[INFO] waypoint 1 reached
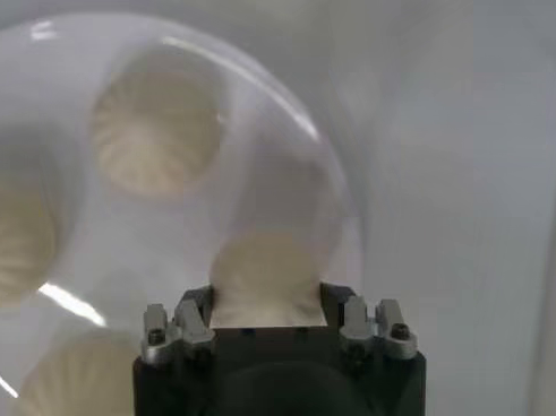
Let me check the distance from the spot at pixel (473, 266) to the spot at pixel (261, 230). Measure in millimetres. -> 182 mm
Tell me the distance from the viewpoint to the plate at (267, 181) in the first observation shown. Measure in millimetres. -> 268 mm
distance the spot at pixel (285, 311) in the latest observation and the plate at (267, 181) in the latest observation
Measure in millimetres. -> 92 mm
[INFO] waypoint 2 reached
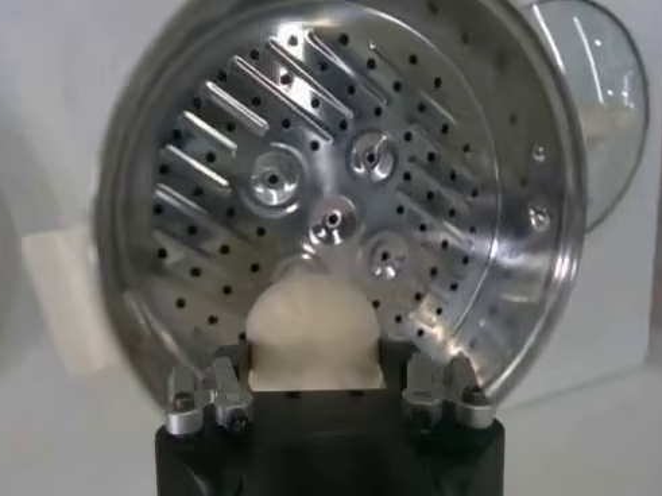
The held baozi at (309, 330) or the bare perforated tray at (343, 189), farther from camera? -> the bare perforated tray
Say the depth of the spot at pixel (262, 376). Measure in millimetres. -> 233 mm
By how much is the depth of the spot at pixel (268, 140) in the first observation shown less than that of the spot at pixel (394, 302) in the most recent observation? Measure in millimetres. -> 79 mm
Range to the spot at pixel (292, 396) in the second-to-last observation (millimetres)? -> 128 mm
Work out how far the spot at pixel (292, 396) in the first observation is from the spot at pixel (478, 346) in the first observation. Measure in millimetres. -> 249 mm
